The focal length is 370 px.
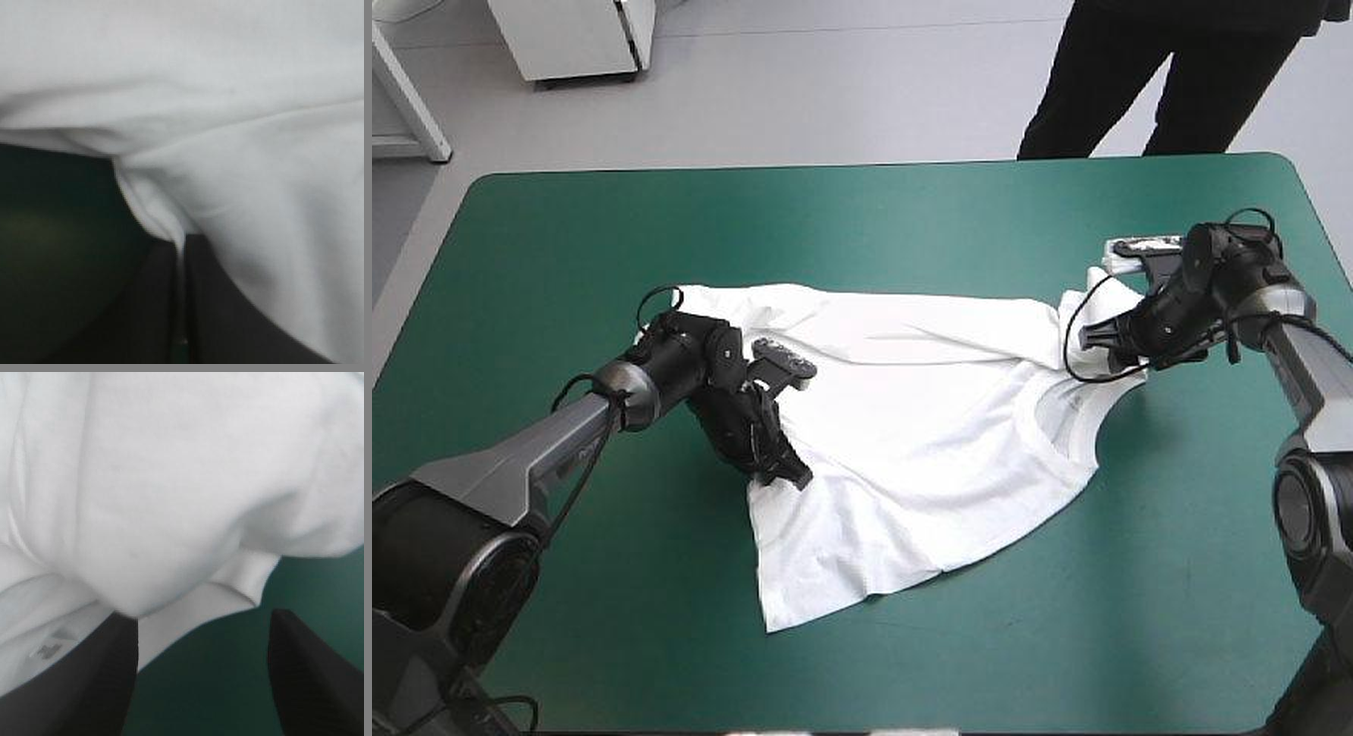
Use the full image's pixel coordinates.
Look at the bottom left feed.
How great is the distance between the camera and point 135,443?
101 millimetres

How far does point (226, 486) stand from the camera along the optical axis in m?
0.097

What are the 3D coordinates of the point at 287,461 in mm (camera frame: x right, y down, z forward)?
(28, -24, 97)

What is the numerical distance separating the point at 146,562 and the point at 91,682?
37 millimetres

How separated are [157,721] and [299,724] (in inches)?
3.89

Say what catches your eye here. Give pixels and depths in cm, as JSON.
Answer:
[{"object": "small label", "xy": [48, 649], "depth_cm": 15.9}, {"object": "rounded sleeve", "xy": [337, 478], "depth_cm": 10.9}]

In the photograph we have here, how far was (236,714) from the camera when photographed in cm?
17.2

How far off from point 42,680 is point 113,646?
0.019 m

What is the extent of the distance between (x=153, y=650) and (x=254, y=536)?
2.76 inches

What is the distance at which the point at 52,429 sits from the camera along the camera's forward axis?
0.118 metres

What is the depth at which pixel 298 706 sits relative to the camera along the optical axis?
0.303 ft

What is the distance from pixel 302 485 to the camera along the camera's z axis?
103 mm

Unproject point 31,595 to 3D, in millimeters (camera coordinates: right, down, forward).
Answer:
(-63, 17, 163)

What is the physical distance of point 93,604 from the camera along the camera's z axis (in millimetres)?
164

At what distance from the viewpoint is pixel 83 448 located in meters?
0.110

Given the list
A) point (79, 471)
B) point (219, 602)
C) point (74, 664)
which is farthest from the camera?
point (219, 602)

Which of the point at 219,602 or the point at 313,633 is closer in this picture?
the point at 313,633

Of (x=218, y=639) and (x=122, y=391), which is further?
(x=218, y=639)
